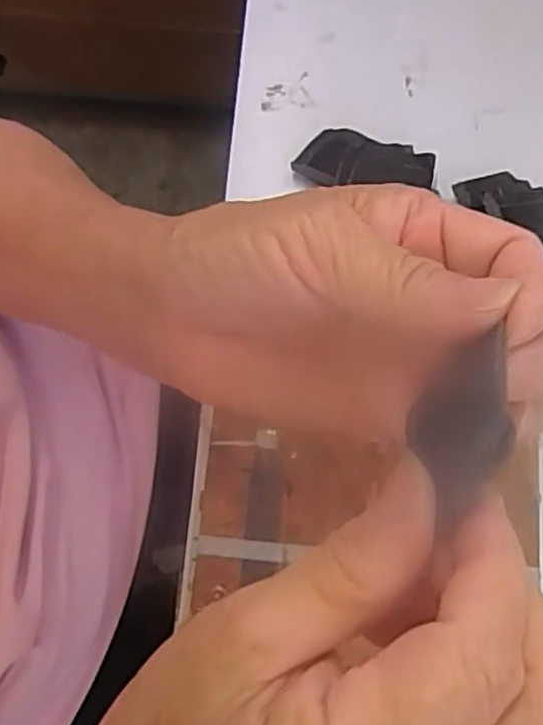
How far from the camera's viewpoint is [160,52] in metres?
1.01

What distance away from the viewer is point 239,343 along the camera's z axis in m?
0.20

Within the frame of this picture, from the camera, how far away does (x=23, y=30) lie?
3.338 feet

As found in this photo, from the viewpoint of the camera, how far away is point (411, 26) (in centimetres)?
45.7

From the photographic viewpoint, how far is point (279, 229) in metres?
0.17

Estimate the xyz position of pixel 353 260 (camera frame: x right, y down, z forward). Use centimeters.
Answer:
(2.0, -2.6, 16.9)

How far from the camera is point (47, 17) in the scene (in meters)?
0.99

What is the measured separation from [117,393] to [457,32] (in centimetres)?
32.3

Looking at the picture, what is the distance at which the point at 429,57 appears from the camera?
449mm

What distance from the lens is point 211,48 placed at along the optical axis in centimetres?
98.9

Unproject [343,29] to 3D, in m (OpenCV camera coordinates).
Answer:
(0.049, -0.227, 0.461)

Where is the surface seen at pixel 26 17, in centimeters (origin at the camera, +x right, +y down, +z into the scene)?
(-34.9, -50.0, 99.2)

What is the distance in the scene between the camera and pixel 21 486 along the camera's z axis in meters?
0.34
